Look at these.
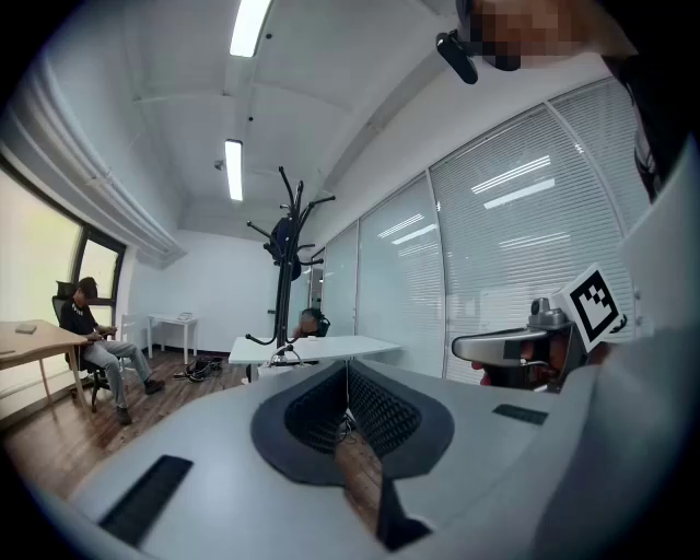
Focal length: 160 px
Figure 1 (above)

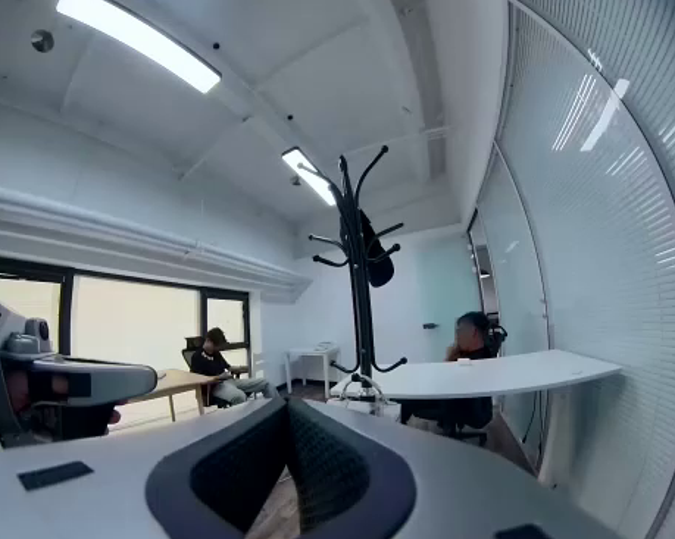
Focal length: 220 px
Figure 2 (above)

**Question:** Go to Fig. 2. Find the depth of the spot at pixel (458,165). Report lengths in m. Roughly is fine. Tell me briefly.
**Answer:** The camera is 2.8 m from the spot at pixel (458,165).

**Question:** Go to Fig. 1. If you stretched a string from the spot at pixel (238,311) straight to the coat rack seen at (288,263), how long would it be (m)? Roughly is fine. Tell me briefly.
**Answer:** Around 3.2 m, point to point.

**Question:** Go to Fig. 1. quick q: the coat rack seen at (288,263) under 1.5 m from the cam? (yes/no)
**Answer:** Yes

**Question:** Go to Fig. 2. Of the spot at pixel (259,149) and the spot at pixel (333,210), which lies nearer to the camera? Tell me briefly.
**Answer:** The nearer one is the spot at pixel (259,149).

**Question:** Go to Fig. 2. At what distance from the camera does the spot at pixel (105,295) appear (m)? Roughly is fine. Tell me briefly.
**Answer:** 1.6 m.

